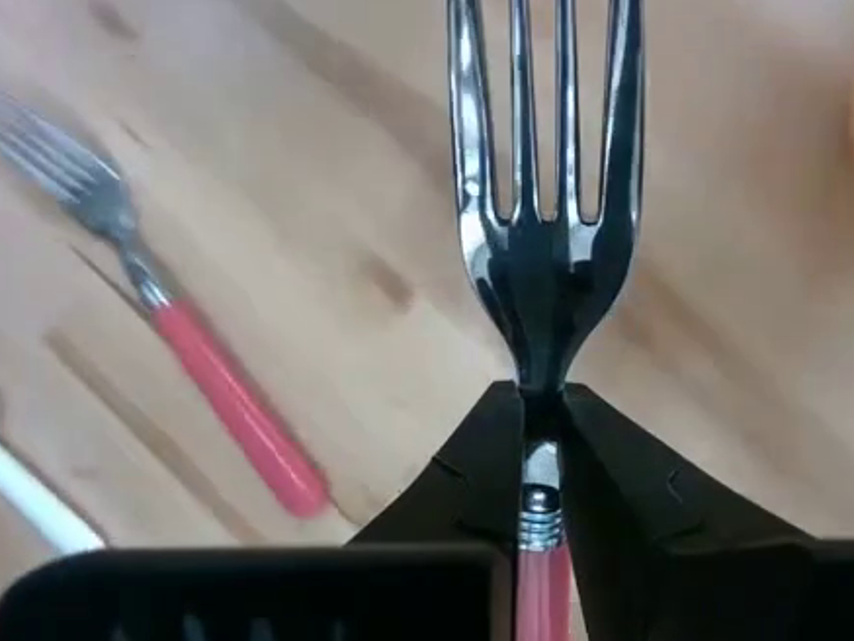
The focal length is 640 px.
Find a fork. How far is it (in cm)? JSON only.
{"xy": [71, 172], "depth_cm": 24.7}
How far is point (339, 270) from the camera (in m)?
0.225
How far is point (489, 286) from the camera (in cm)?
10.1
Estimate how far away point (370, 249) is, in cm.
22.1
